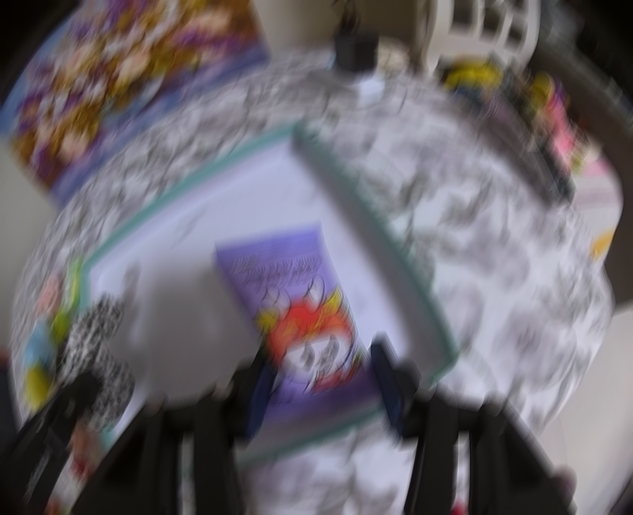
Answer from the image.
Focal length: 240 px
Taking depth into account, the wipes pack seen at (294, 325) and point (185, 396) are 12.7 centimetres apart.
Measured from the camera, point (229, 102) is 27.9 centimetres away.
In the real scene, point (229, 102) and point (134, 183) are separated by 18.4 centimetres, point to point.
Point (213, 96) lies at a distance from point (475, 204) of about 43.2 centimetres.
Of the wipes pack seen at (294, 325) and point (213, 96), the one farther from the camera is point (213, 96).
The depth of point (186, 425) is 6.2 centimetres.
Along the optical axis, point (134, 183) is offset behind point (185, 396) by 9.9 centimetres.
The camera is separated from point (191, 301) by 17.5 centimetres.
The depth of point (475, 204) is 17.7 centimetres.
